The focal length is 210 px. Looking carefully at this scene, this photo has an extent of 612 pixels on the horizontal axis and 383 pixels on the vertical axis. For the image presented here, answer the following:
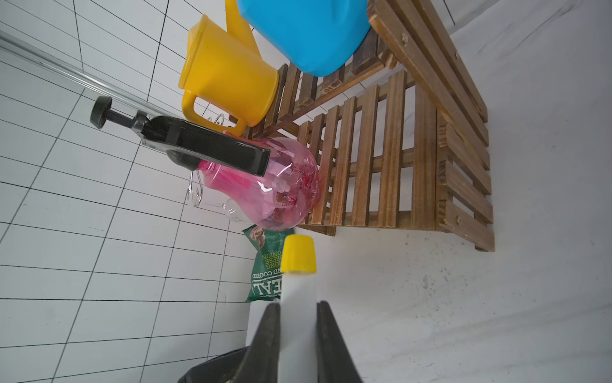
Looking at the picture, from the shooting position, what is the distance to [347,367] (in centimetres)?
6.1

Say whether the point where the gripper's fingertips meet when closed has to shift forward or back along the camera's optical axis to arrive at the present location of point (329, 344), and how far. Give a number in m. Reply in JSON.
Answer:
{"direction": "back", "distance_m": 0.026}

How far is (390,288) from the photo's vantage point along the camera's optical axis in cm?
38.1

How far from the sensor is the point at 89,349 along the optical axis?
51.0 centimetres

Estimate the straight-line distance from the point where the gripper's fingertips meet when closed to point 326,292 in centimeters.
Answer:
43.3

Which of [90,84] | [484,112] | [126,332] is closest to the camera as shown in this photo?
[484,112]

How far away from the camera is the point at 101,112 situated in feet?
0.71

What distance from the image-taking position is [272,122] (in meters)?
0.31

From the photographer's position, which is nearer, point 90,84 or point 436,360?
point 436,360

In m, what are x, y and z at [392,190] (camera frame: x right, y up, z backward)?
(0.119, 0.001, -0.268)

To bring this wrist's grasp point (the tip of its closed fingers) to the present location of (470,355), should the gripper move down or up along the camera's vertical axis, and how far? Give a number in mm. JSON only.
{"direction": "down", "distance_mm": 149}

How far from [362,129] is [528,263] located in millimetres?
261

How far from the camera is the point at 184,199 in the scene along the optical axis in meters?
0.74

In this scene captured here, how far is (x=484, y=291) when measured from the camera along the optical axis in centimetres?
28.5

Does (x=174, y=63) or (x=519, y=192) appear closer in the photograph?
(x=519, y=192)

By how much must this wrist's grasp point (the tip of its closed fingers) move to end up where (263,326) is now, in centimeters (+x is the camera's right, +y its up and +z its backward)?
(-1.3, 0.5, 1.7)

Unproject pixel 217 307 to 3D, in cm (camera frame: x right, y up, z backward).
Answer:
(-26.7, -36.3, -71.8)

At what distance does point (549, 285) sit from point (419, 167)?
194mm

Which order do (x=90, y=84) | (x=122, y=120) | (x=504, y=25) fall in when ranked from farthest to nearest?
(x=90, y=84)
(x=504, y=25)
(x=122, y=120)

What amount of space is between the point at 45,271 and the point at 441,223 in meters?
0.79

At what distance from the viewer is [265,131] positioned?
339mm

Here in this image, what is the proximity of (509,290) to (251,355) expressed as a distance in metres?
0.35

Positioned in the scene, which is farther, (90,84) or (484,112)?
(90,84)

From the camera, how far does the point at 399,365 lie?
1.112 ft

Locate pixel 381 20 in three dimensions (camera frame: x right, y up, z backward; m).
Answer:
(0.061, 0.116, -0.155)

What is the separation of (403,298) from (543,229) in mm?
201

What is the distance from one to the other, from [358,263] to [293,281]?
0.40 m
